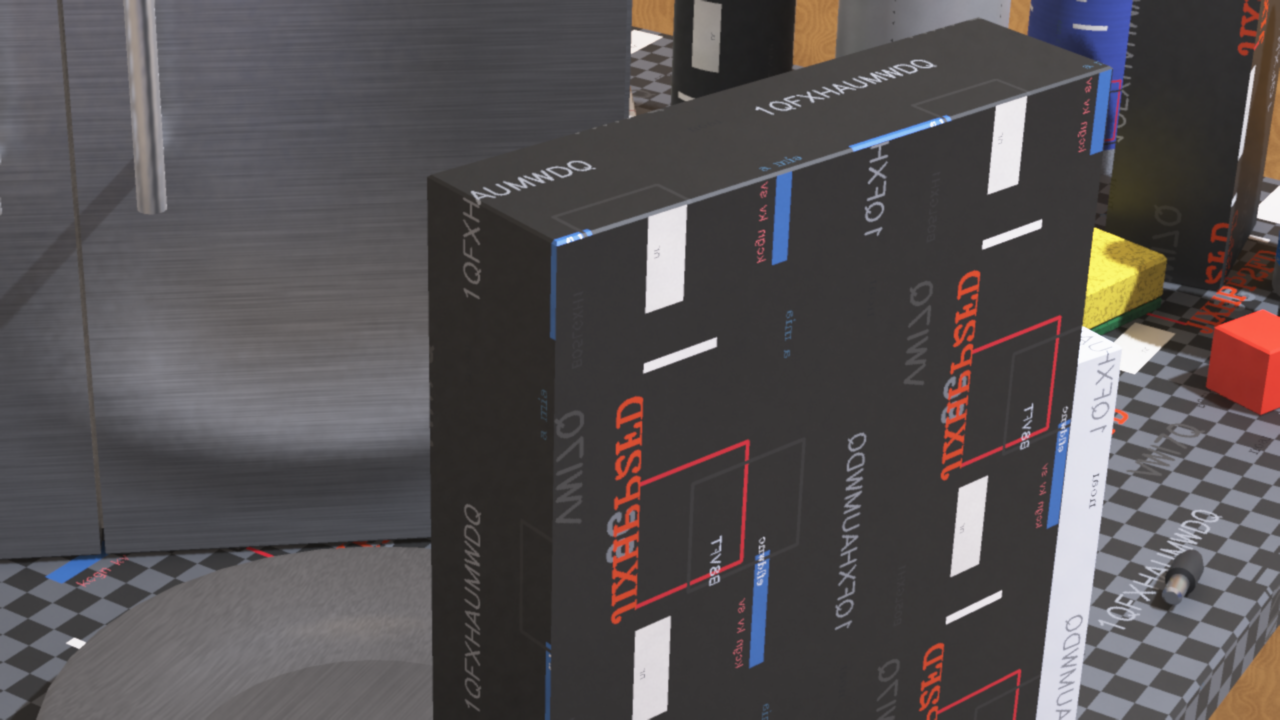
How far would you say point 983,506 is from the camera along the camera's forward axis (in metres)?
0.811

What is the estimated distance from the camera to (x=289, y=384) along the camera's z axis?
3.368 ft

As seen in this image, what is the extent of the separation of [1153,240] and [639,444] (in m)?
0.677

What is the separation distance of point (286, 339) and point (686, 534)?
0.339 metres

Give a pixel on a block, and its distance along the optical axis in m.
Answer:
(1247,362), 1.188 m

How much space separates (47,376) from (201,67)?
0.471ft

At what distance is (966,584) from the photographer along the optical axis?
82.0 cm

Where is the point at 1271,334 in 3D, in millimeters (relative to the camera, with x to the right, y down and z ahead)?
(293, -12, 1192)

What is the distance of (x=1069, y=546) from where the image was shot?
0.882 meters

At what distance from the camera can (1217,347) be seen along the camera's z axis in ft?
3.939

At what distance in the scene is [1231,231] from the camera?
1306mm

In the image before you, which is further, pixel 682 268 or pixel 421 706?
pixel 421 706

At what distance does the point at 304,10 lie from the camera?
0.957 metres

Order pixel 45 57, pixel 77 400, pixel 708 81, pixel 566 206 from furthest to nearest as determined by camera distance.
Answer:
pixel 708 81
pixel 77 400
pixel 45 57
pixel 566 206

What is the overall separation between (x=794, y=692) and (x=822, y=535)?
53 millimetres

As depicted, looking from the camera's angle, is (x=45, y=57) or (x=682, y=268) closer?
(x=682, y=268)

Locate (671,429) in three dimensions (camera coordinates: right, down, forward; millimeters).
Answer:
(9, 19, 700)

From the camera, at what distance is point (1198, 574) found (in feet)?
3.437
